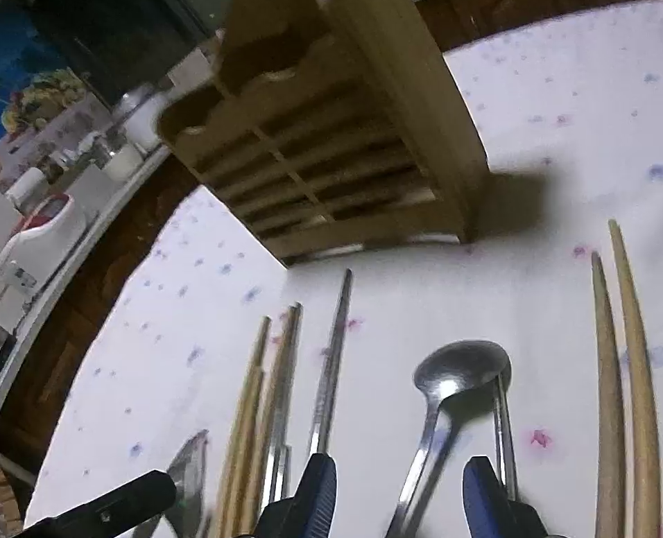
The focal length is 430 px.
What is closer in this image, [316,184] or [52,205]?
[316,184]

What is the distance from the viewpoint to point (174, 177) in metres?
1.47

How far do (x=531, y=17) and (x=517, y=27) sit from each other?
5.1 cm

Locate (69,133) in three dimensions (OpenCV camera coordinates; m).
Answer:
(-1.356, -0.761, 1.832)

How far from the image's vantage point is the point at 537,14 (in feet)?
3.04

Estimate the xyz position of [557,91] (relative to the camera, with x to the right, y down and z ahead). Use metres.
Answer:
(0.156, -0.139, 0.263)

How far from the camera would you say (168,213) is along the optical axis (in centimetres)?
140.5

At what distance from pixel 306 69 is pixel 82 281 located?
1136mm

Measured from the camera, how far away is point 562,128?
0.743 ft

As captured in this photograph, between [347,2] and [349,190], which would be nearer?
[347,2]

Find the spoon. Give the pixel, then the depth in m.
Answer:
(422, 435), 0.142 m

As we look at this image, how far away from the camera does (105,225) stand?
1.18 metres

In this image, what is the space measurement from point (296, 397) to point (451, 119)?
154mm

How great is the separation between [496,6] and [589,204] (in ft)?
3.58

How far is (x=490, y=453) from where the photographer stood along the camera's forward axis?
0.12 meters

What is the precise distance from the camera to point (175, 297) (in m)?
0.39

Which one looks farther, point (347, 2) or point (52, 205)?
point (52, 205)

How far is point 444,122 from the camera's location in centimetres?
19.2
